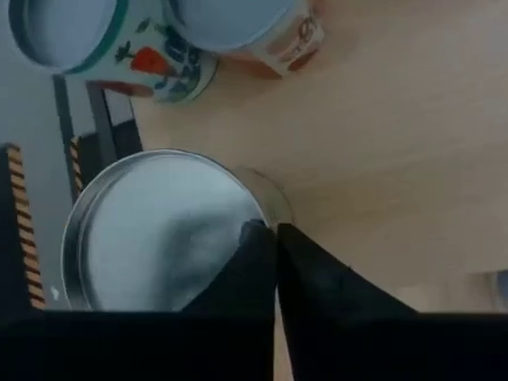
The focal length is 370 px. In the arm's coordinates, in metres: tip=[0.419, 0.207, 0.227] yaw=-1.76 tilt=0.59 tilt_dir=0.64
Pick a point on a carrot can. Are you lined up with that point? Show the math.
Carrot can: at (243, 14)
Where the gripper would land: (344, 222)
Offset right in the picture ≈ -0.029 m
Offset up in the picture ≈ 0.089 m
Picture right, in the arm's axes = (cos(yaw), sin(yaw)) = (cos(-1.76), sin(-1.76)) = (-0.188, -0.982)
Picture up, in the arm's axes = (-sin(yaw), cos(yaw)) = (0.982, -0.188)
Move = offset right * picture right + offset up * picture up = -0.029 * (-0.188, -0.982) + 0.089 * (0.982, -0.188) = (0.093, 0.012) m
Goal = tip + move = (0.419, 0.207) + (0.093, 0.012) = (0.512, 0.219) m
Length of the move = sqrt(0.093^2 + 0.012^2) = 0.094 m
Lined up (within 0.02 m)? 0.094 >= 0.02, so no
